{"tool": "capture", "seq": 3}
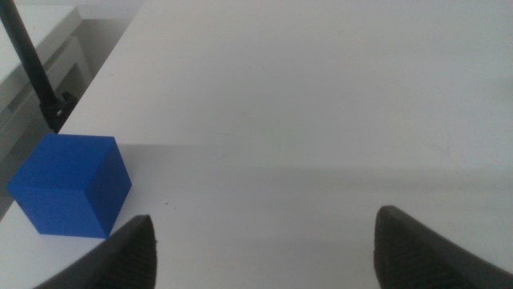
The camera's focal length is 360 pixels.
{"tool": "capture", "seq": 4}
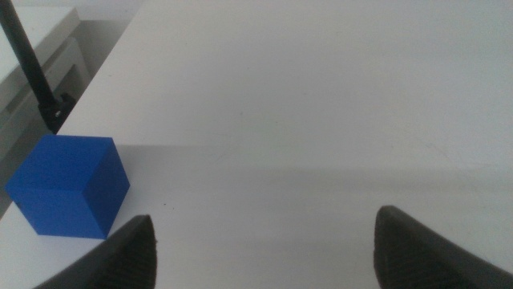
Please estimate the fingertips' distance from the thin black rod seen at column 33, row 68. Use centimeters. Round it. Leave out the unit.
39
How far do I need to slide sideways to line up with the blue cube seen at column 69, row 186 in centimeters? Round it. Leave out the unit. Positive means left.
+11
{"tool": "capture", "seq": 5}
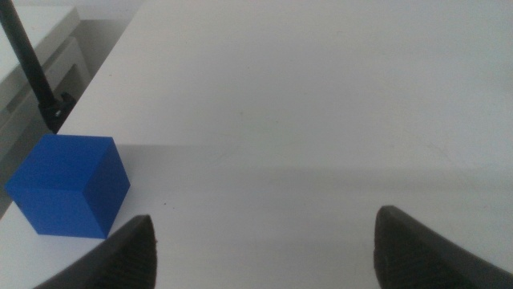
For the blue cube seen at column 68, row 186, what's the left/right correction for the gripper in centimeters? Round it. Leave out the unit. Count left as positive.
+11
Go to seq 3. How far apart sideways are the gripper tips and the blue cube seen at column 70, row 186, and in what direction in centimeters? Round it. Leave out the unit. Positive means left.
+11
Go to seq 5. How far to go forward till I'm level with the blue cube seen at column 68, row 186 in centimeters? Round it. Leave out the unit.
9
